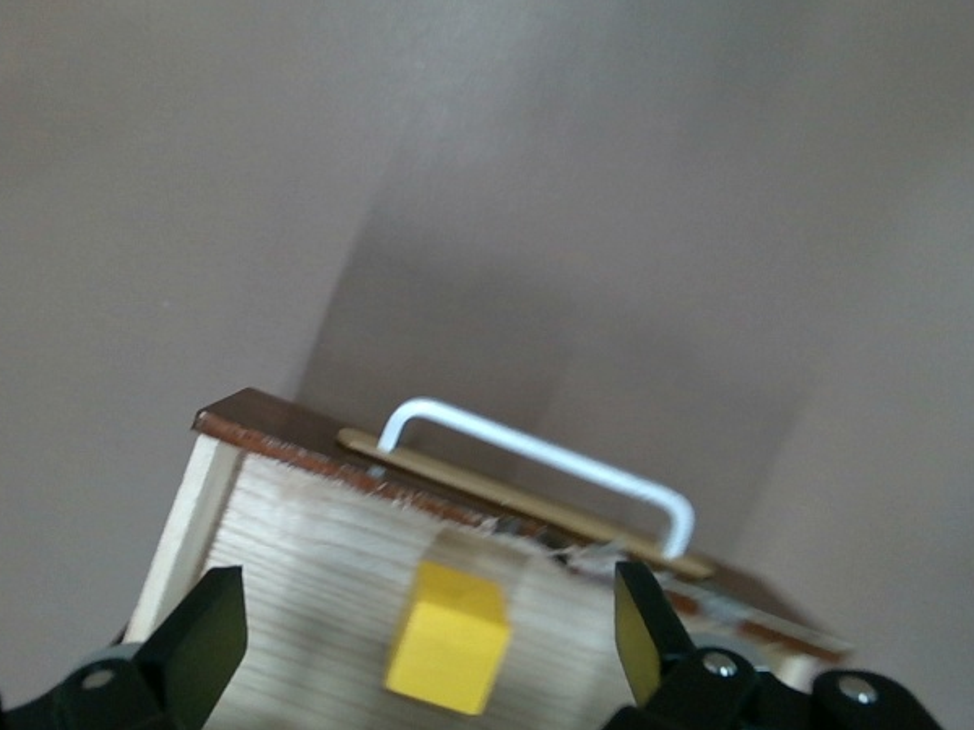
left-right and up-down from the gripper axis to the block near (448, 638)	0.0 inches right, 3.7 inches down
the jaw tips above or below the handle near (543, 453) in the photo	below
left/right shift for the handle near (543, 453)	1.9 inches right
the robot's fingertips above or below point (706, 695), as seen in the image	above
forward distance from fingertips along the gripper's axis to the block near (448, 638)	4.8 inches
